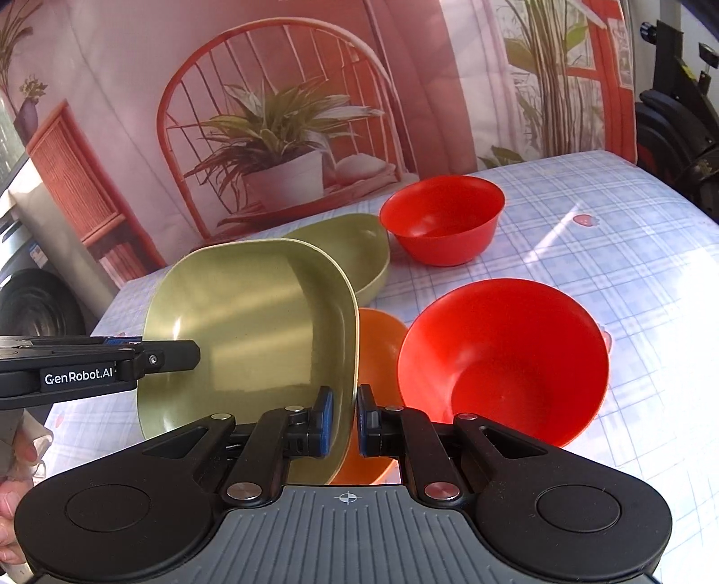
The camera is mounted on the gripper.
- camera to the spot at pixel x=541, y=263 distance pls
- 26.1 centimeters
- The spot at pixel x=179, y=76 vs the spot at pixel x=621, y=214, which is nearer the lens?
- the spot at pixel x=621, y=214
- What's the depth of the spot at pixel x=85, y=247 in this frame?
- 61.1 centimeters
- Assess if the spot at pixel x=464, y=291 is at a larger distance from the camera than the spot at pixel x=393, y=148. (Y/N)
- N
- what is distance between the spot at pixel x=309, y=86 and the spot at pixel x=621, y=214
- 46.6 centimeters
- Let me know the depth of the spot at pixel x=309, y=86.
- 43.4 centimeters
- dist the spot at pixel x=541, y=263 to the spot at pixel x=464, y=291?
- 11.8 centimeters
